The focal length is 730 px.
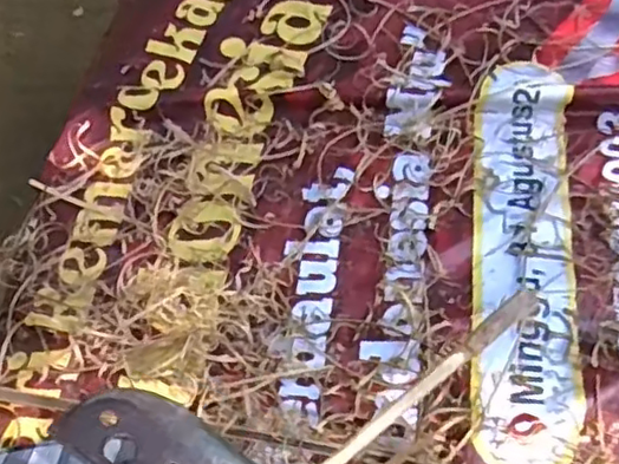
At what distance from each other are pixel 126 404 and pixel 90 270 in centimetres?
37.9

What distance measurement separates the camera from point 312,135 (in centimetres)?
85.9

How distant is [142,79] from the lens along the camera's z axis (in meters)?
0.95

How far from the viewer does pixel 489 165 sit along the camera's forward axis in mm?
826

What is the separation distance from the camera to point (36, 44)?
5.525 ft

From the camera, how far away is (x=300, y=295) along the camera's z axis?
76.0 cm

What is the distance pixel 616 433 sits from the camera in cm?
63.2

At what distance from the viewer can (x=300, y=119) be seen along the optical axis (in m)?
0.87

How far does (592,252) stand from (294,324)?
0.31 meters

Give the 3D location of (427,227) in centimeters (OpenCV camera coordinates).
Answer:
(12.8, -0.4, 79.0)

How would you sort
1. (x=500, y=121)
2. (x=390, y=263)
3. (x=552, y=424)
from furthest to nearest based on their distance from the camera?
(x=500, y=121)
(x=390, y=263)
(x=552, y=424)

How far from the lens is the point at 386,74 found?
2.853 feet

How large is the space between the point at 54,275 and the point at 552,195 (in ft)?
1.80

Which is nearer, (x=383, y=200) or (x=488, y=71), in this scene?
(x=383, y=200)

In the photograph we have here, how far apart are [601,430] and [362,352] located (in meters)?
0.23

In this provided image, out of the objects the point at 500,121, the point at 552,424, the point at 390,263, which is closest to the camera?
the point at 552,424

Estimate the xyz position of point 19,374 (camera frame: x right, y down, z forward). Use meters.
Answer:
(-0.297, 0.148, 0.746)

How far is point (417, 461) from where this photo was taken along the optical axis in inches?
23.75

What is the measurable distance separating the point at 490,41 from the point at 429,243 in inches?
11.87

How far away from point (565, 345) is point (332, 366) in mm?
224

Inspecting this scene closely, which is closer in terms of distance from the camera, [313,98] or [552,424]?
[552,424]

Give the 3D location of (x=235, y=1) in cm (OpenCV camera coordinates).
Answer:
(-9.9, -31.0, 102.0)
